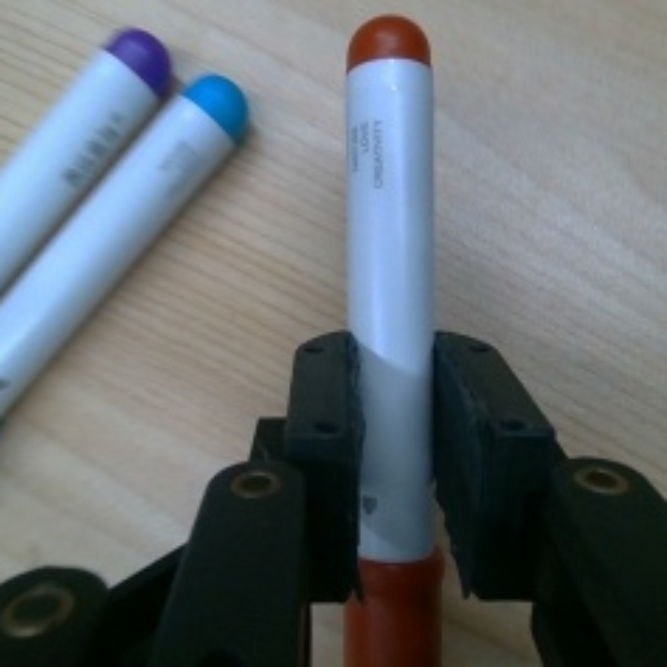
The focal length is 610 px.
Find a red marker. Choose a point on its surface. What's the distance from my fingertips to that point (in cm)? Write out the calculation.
Where the fingertips would meet: at (387, 373), depth: about 11.2 cm
Red marker: at (392, 620), depth: about 8.8 cm
Forward = object depth - fingertip depth = 8.8 - 11.2 = -2.4 cm
Right of the fingertips: about -0.1 cm
Down from the fingertips: about 3.4 cm
Total distance = sqrt(forward^2 + right^2 + down^2) = sqrt((-2.4)^2 + (-0.1)^2 + 3.4^2) = 4.2 cm
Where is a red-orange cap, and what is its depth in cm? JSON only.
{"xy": [386, 37], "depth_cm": 8.7}
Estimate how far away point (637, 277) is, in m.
0.130
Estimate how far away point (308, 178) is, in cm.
13.6
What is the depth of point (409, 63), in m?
0.087
